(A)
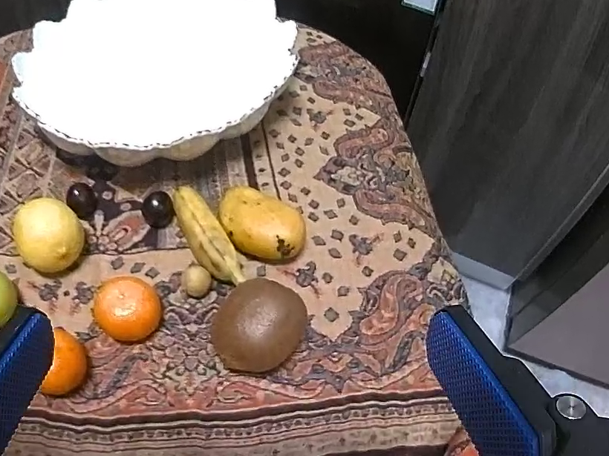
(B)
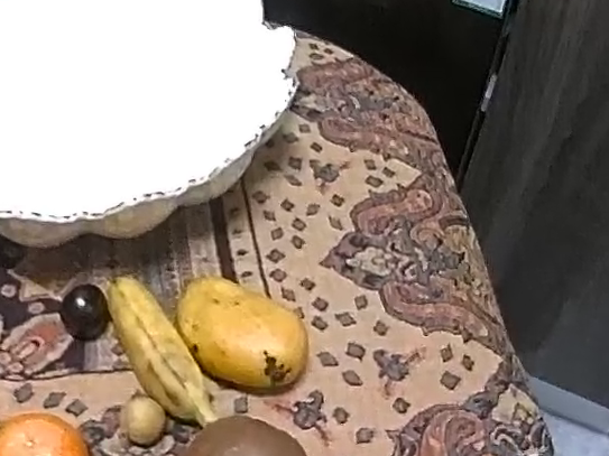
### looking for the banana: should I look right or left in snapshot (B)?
left

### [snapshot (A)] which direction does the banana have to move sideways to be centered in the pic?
right

